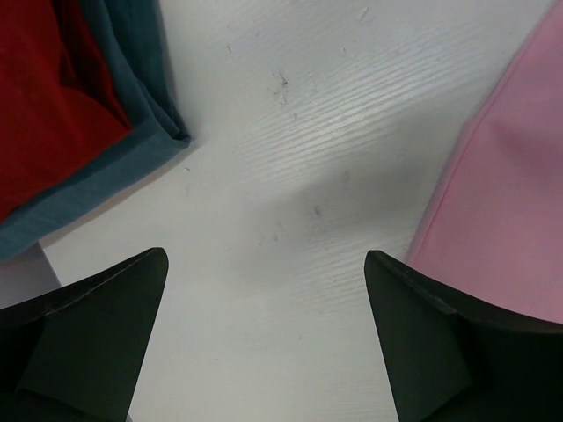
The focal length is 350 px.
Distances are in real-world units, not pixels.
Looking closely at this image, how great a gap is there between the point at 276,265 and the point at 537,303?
165 mm

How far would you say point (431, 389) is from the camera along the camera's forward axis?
8.9 cm

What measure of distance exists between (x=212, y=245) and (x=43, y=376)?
0.199 m

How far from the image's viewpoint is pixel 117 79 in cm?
20.8

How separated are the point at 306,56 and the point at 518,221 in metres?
0.158

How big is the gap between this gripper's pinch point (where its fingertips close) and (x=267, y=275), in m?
0.113

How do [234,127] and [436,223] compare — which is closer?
[436,223]

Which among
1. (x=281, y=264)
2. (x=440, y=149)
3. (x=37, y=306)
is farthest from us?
(x=281, y=264)

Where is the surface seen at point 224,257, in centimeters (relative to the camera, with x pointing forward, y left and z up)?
(26.9, 4.1, -3.2)

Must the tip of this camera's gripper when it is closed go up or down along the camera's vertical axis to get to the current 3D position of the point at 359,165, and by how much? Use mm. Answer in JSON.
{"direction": "up", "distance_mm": 49}

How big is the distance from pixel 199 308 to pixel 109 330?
19.6cm

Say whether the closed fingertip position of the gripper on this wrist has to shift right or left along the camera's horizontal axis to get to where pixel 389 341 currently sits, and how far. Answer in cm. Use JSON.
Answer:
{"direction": "right", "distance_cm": 4.5}

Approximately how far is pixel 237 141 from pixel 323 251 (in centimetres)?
9.8

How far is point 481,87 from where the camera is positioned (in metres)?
0.184

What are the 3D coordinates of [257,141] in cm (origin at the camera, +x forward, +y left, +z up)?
(23.6, 1.4, 5.1)

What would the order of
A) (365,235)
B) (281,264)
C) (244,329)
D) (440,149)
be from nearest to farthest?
(440,149) < (365,235) < (281,264) < (244,329)

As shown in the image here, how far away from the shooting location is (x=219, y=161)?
24.9 centimetres

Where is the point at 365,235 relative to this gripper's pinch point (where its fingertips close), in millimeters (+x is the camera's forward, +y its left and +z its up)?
(77, -63, 5)

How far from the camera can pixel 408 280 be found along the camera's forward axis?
107 millimetres

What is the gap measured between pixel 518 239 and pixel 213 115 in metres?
0.208

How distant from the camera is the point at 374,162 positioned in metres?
0.213

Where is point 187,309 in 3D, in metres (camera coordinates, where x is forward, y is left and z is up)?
(0.295, 0.077, -0.079)

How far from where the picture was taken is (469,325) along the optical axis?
7.2 cm

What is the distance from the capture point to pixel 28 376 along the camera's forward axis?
67mm

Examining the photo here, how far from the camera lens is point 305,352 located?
10.44 inches

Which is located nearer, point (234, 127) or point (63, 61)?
point (63, 61)

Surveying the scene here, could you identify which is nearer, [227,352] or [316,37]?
[316,37]
